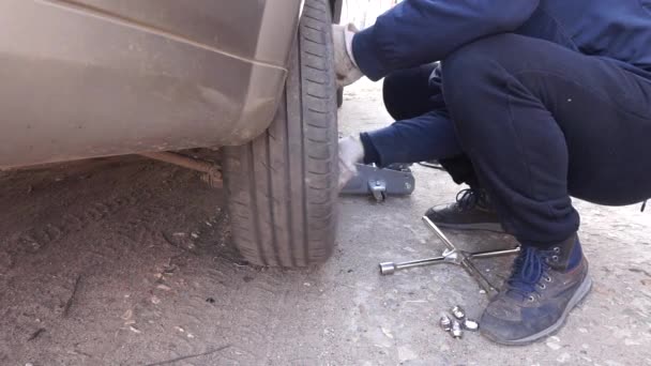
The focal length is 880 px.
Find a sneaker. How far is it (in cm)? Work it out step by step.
Position in the image: (538, 294)
Edge pixels: (493, 340), (580, 245)
Size in the image = sqrt((580 - 493)**2 + (340 - 245)**2) = 129 px
Actual size ~ 29.2 cm
Distance = focal length * actual size / size in the image = 880 * 29.2 / 129 = 199.2 cm
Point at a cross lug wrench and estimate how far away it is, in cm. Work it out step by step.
Position in the image: (453, 259)
Edge pixels: (380, 263), (518, 252)
Size in the image = sqrt((518 - 380)**2 + (263 - 252)**2) = 138 px
Actual size ~ 34.7 cm
Distance = focal length * actual size / size in the image = 880 * 34.7 / 138 = 221.3 cm
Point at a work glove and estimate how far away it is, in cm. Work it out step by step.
Position in the image: (345, 55)
Edge pixels: (342, 26), (348, 85)
Size in the image = sqrt((348 - 342)**2 + (85 - 26)**2) = 59 px
Actual size ~ 13.3 cm
Distance = focal length * actual size / size in the image = 880 * 13.3 / 59 = 198.4 cm
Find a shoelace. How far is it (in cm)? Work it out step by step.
Position in the image: (528, 272)
Edge pixels: (515, 294), (540, 249)
Size in the image = sqrt((540 - 515)**2 + (294 - 249)**2) = 51 px
Actual size ~ 11.6 cm
Distance = focal length * actual size / size in the image = 880 * 11.6 / 51 = 200.2 cm
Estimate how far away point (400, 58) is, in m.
1.863
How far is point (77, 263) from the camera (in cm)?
205.5
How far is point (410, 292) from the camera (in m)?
2.060
